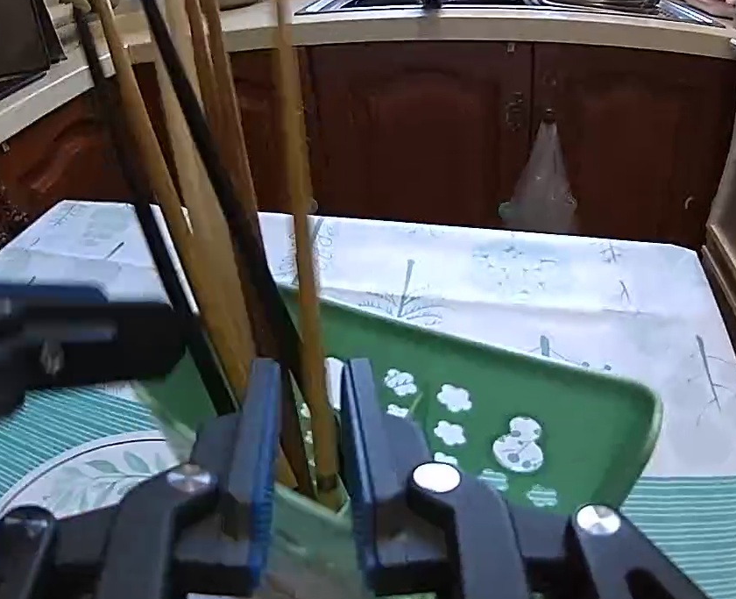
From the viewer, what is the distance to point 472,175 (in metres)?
0.88

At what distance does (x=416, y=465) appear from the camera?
8.6 centimetres

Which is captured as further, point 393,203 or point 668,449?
point 393,203

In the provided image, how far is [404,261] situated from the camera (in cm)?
42.1

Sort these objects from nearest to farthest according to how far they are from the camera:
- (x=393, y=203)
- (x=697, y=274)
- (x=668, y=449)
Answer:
(x=668, y=449) → (x=697, y=274) → (x=393, y=203)

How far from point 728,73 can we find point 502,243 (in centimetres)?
63.1

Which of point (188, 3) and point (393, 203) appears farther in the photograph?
point (393, 203)

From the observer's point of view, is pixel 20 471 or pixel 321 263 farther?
pixel 321 263

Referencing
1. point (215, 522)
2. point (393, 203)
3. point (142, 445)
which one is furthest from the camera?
point (393, 203)

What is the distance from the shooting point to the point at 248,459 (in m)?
0.09

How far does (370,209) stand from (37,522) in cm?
90.9

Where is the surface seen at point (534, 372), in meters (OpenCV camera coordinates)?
(0.043, 0.019, 0.135)

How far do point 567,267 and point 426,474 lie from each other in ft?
1.17

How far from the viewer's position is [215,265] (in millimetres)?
136

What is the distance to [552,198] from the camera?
0.84m

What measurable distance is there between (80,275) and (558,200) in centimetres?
72.2

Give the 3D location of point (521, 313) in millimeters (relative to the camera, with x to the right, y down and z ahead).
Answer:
(108, 11, 368)

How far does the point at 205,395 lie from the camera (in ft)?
0.47

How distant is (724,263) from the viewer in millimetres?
746

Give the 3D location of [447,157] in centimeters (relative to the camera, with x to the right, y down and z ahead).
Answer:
(13.5, -23.3, 86.9)

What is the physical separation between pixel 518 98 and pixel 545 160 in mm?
110

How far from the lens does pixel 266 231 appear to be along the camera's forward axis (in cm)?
46.1

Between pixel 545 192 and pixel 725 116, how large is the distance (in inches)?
14.25
